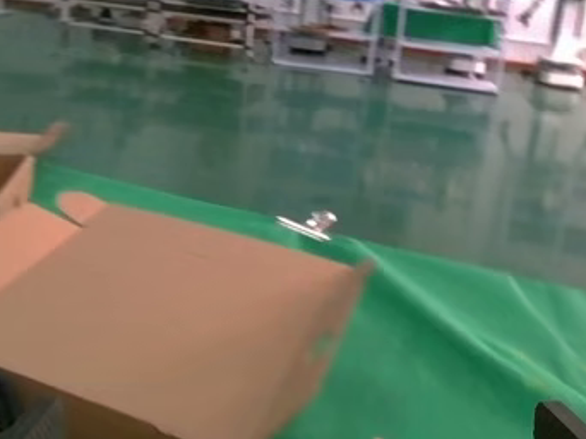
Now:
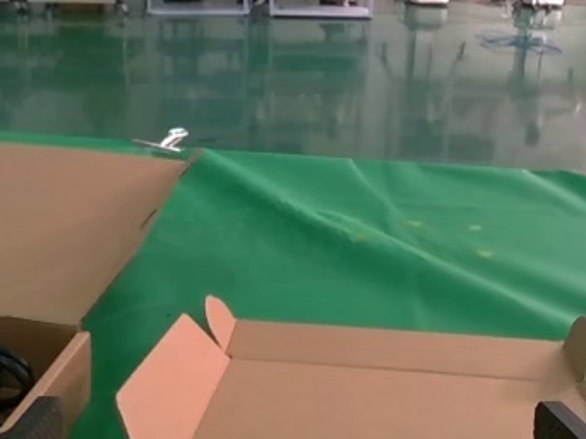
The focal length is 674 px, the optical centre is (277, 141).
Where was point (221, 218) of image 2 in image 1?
[375, 329]
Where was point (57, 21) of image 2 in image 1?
[184, 59]
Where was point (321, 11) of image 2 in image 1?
[445, 80]
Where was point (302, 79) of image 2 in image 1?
[420, 149]
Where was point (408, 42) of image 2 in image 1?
[533, 122]
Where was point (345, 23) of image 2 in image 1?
[468, 95]
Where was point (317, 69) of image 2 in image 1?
[436, 140]
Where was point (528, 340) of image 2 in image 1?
out of view
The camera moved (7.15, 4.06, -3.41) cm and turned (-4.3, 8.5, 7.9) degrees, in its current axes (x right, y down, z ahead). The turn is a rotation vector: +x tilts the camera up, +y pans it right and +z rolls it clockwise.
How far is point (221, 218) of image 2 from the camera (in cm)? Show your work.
Same point in image 1: (375, 329)
Lens distortion: small
With the camera's turn undone = (375, 329) rotated by (4.3, -8.5, -7.9) degrees = (294, 266)
Disparity in x = 294 - 221 = 73 px
Pixels from centre = 294 - 277 = 17 px
Depth = (focal length · move right - pixels from centre · move ahead) / disparity = (674 · 7.15 - 17 · (-3.41)) / 73 = (4819.1 - (-57.97)) / 73 = 4877.07 / 73 = 66.8 cm
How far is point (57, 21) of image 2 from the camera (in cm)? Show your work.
Same point in image 1: (184, 59)
Lens distortion: small
With the camera's turn undone = (184, 59) rotated by (4.3, -8.5, -7.9) degrees = (63, 25)
Disparity in x = 63 - 57 = 6 px, too small to triangulate
Depth ≈ 511.0 cm
